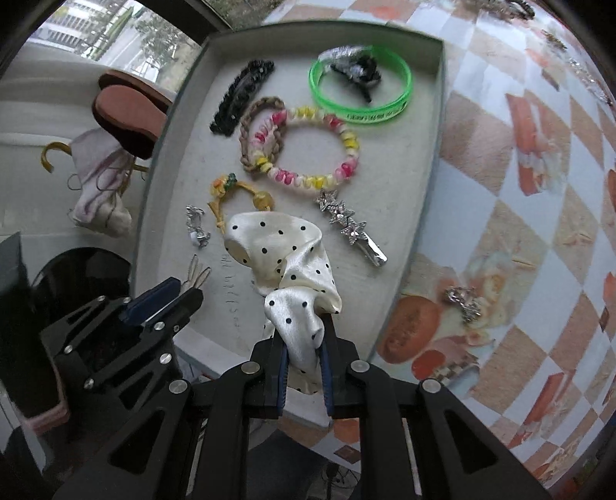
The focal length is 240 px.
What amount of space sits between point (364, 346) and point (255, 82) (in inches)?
8.87

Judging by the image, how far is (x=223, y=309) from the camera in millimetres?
186

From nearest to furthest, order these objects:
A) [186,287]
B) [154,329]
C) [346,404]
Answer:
1. [346,404]
2. [154,329]
3. [186,287]

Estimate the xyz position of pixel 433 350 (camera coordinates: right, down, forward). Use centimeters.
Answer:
(9.3, 6.3, 14.1)

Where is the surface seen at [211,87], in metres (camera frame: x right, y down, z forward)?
(-0.091, -0.176, 0.176)

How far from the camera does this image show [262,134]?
0.149 meters

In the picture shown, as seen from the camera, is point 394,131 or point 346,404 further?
point 394,131

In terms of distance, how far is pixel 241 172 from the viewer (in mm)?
170

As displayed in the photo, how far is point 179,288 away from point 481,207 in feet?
0.786

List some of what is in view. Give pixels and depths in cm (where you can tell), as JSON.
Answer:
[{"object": "star clip", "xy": [349, 227], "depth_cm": 14.5}, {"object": "checked tablecloth", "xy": [520, 184]}, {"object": "cream polka-dot scrunchie", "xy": [285, 261], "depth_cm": 12.0}]

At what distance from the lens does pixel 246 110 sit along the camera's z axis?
16.5 cm

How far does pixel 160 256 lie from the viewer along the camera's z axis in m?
0.207

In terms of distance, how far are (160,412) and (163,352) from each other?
7.7cm

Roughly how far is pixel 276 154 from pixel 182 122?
10.6 cm

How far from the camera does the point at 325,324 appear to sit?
0.339 feet

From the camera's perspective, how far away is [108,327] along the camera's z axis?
0.410 feet

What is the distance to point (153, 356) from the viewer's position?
0.368 feet

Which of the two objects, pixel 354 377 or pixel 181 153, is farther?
pixel 181 153
